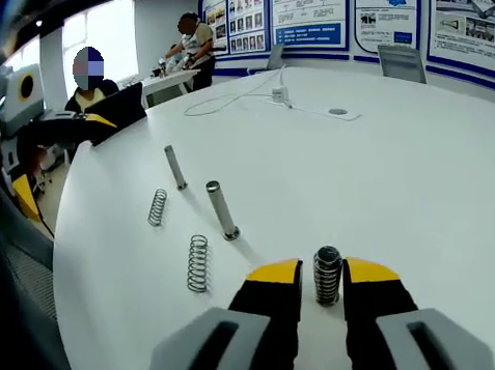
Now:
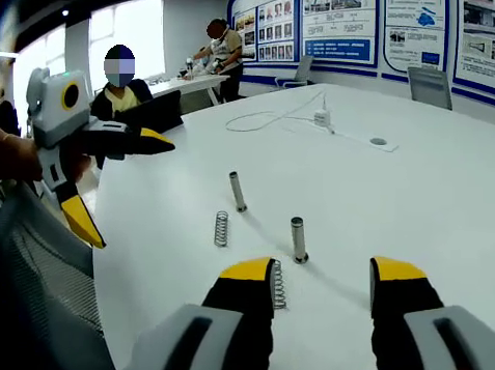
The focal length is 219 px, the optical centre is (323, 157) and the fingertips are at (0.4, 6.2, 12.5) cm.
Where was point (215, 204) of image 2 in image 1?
[158, 184]
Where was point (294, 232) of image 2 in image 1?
[213, 200]
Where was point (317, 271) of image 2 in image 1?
[248, 248]
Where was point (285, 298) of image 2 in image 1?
[207, 280]
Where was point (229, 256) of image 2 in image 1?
[164, 236]
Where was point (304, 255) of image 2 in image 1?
[234, 230]
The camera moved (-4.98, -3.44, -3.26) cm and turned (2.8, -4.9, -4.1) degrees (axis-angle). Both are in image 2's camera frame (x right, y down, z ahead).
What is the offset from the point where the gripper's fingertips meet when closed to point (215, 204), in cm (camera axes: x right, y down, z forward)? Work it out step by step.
In image 1: (158, 184)
Lens distortion: too large to triangulate
Depth by eye: about 28.9 cm
Right of the camera: about -16.0 cm
Down from the camera: about 7.0 cm
From the fingertips = (right, down, depth) - fingertips = (-16.0, 7.0, 28.9) - (0.4, 6.2, 12.5) = (-16.4, 0.8, 16.4) cm
Between the fingers? no
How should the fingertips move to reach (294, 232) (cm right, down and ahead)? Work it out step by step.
In image 1: (213, 200)
Lens distortion: too large to triangulate
Depth by eye: about 19.2 cm
Right of the camera: about -2.7 cm
Down from the camera: about 7.0 cm
From the fingertips = (right, down, depth) - fingertips = (-2.7, 7.0, 19.2) - (0.4, 6.2, 12.5) = (-3.1, 0.8, 6.7) cm
Between the fingers? no
